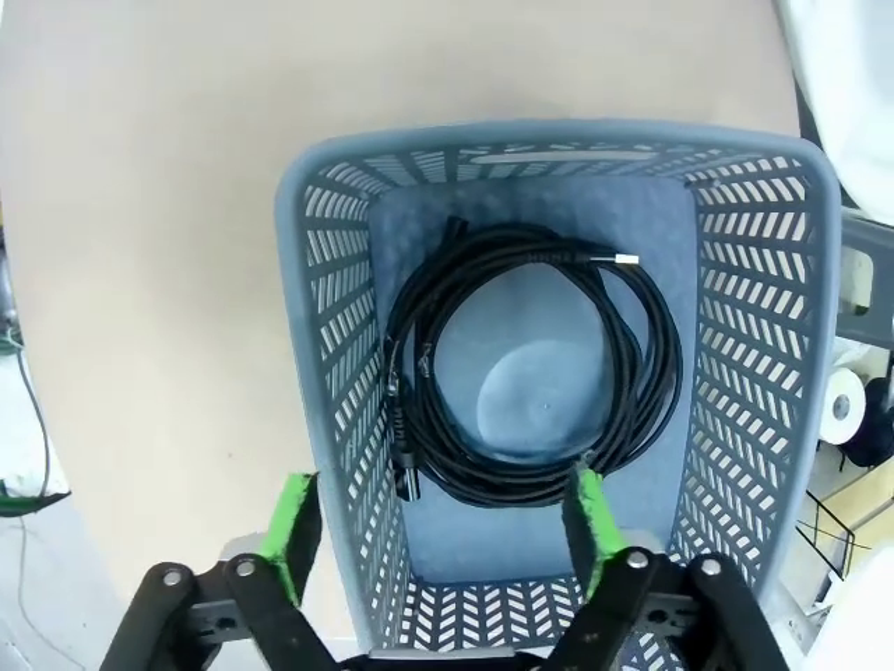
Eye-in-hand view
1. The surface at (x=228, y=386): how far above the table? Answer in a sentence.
The surface at (x=228, y=386) is 0.0 cm above the table.
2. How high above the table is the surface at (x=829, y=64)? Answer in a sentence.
Relative to the table, the height of the surface at (x=829, y=64) is 2.6 cm.
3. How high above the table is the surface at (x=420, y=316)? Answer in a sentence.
The surface at (x=420, y=316) is 1.6 cm above the table.
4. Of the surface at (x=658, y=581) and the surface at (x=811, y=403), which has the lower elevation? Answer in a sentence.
Of the surface at (x=658, y=581) and the surface at (x=811, y=403), the surface at (x=811, y=403) is lower.
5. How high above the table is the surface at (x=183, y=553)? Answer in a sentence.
Measured up from the table, the surface at (x=183, y=553) is at 0.0 cm.
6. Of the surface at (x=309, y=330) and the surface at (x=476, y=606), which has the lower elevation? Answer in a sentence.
The one that's lower is the surface at (x=476, y=606).
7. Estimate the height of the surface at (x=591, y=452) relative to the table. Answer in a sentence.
Measured up from the table, the surface at (x=591, y=452) is at 1.5 cm.
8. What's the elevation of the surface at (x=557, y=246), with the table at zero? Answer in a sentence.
The surface at (x=557, y=246) is 2.2 cm above the table.
